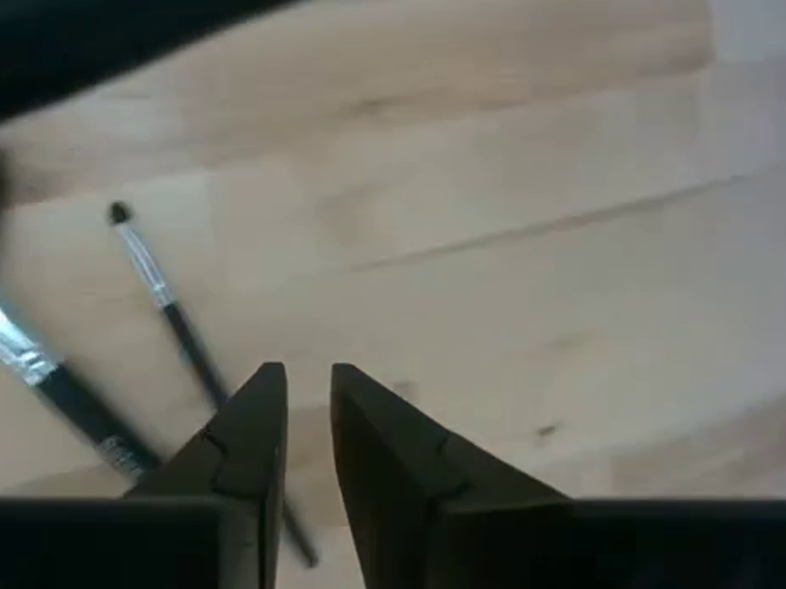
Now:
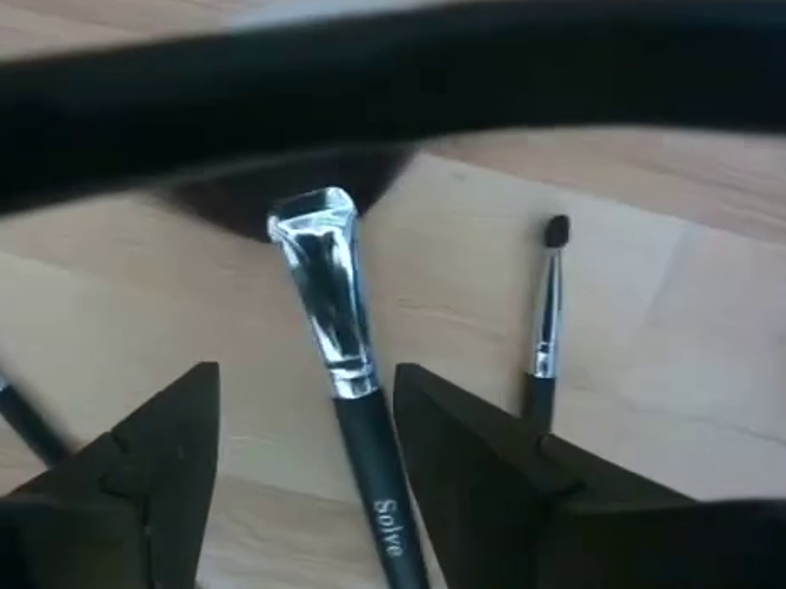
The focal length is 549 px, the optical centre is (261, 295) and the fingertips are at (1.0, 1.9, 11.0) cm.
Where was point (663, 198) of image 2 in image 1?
[178, 163]
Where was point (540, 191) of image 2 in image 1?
[100, 195]
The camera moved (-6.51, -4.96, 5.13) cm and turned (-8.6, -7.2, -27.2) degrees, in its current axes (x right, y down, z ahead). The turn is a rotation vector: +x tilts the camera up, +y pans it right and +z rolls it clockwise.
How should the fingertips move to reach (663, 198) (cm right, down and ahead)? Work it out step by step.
Match in image 1: (178, 163)
Lens distortion: small
Corrected for the turn = (178, 163) rotated by (8.6, 7.2, 27.2) degrees = (335, 67)
Shift in x = 335 - 663 = -328 px
Pixels from centre = 335 - 261 = 74 px
Depth = (focal length * move right - pixels from centre * move ahead) / shift = (549 * (-6.51) - 74 * 5.13) / (-328) = (-3573.99 - 379.62) / (-328) = -3953.61 / (-328) = 12.1 cm
Right of the camera = (x - centre x) * depth / focal length = (663 - 261) * 12.1 / 549 = 8.9 cm
Down from the camera = (y - centre y) * depth / focal length = (198 - 295) * 12.1 / 549 = -2.1 cm
From the fingertips = (right, down, depth) - fingertips = (8.9, -2.1, 12.1) - (1.0, 1.9, 11.0) = (7.9, -4.0, 1.1) cm
Between the fingers? no
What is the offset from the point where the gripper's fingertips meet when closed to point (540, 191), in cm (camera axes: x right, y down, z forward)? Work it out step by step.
Match in image 1: (100, 195)
Lens distortion: small
Corrected for the turn = (100, 195) rotated by (8.6, 7.2, 27.2) degrees = (248, 64)
Shift in x = 248 - 540 = -292 px
Pixels from centre = 248 - 261 = -13 px
Depth = (focal length * move right - pixels from centre * move ahead) / shift = (549 * (-6.51) - (-13) * 5.13) / (-292) = (-3573.99 - (-66.69)) / (-292) = -3507.3 / (-292) = 12.0 cm
Right of the camera = (x - centre x) * depth / focal length = (540 - 261) * 12.0 / 549 = 6.1 cm
Down from the camera = (y - centre y) * depth / focal length = (191 - 295) * 12.0 / 549 = -2.3 cm
From the fingertips = (right, down, depth) - fingertips = (6.1, -2.3, 12.0) - (1.0, 1.9, 11.0) = (5.1, -4.2, 1.0) cm
Between the fingers? no
